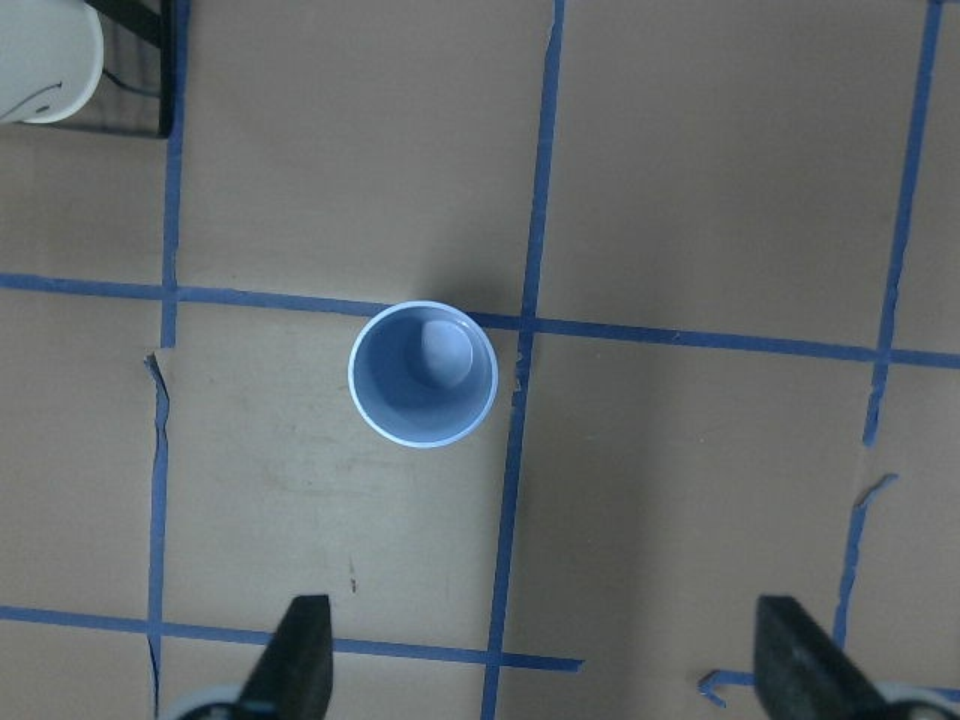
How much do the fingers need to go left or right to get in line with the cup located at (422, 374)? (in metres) Left by 0.056 m
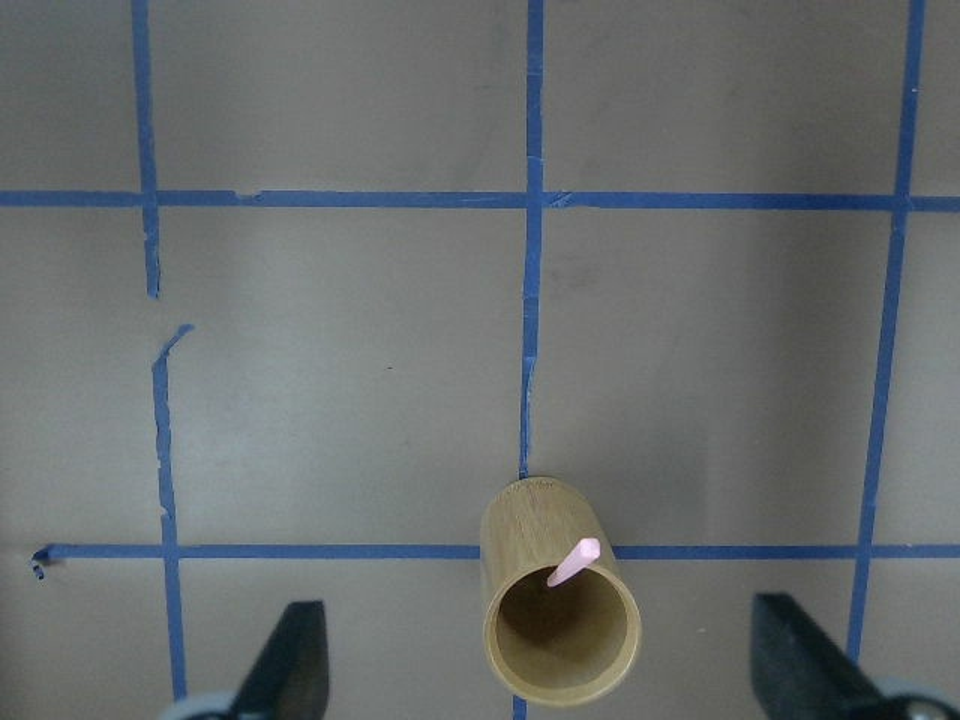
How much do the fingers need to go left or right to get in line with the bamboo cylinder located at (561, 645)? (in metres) Right by 0.033 m
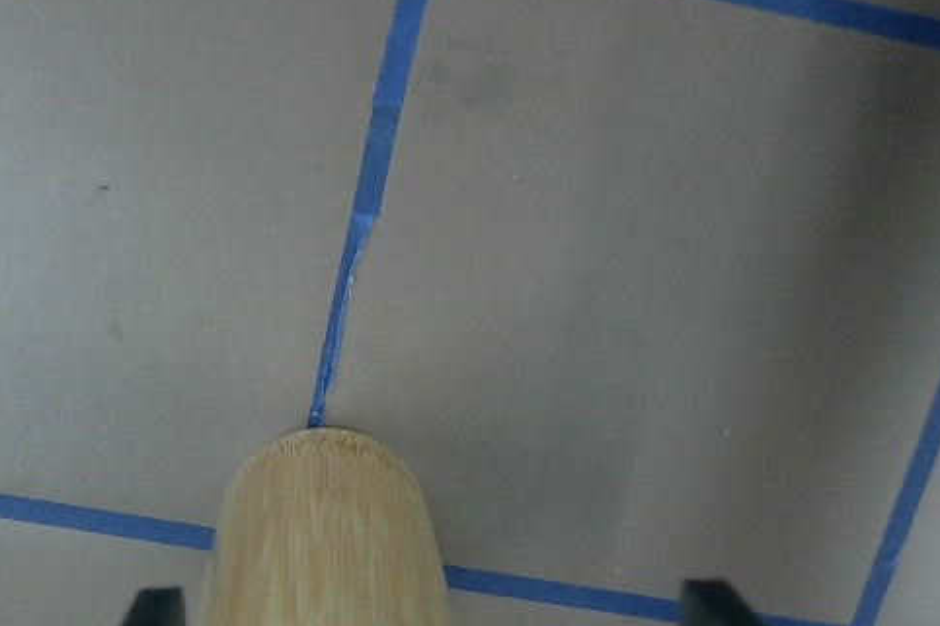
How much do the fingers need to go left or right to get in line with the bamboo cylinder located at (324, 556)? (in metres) Left by 0.022 m
